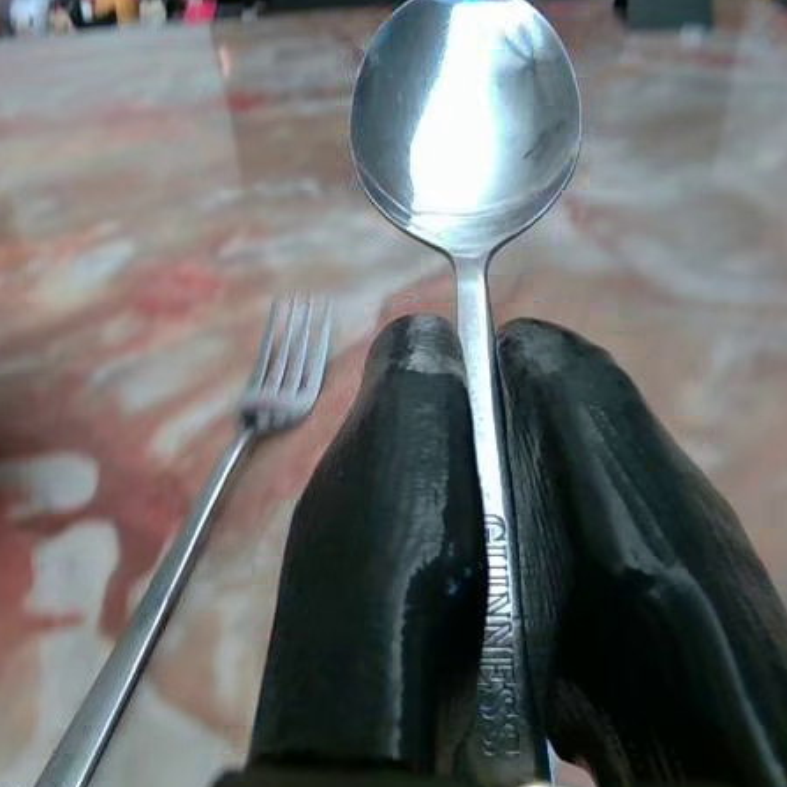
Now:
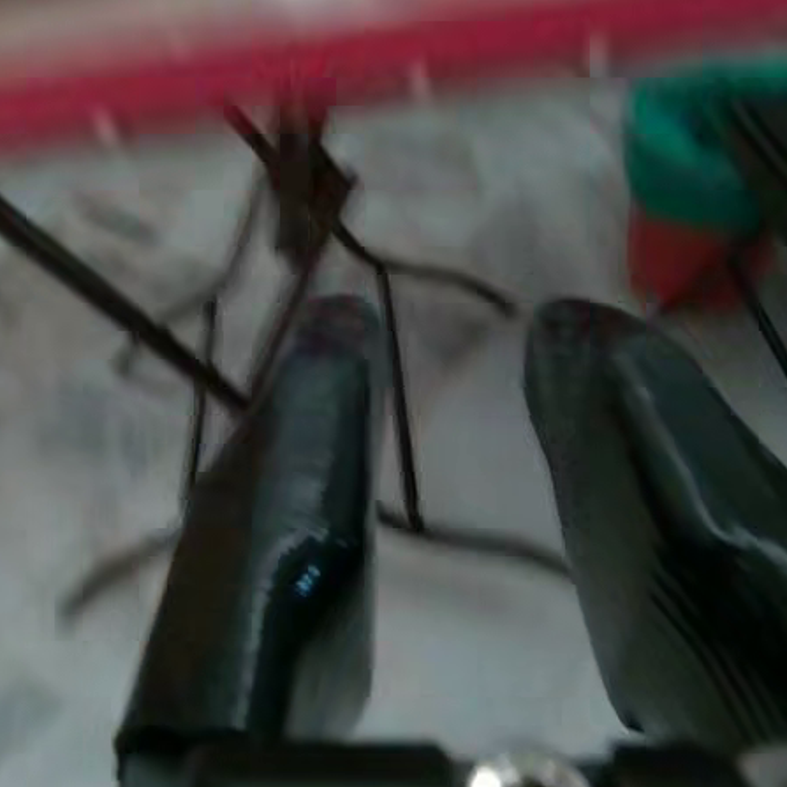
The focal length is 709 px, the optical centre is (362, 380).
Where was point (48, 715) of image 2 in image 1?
out of view
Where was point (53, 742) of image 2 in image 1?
out of view
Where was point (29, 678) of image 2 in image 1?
out of view
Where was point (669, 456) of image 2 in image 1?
on the gripper
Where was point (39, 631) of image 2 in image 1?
out of view
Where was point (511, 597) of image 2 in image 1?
out of view
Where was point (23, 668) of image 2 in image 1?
out of view
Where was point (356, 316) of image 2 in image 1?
on the gripper
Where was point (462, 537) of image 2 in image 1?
out of view
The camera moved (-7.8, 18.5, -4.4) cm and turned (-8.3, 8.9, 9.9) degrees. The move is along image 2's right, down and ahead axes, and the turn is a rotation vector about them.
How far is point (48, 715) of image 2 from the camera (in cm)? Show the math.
In image 1: out of view, so can't triangulate
Depth by eye ≈ 77.1 cm
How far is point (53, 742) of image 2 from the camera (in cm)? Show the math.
In image 1: out of view, so can't triangulate
Depth by eye ≈ 75.6 cm
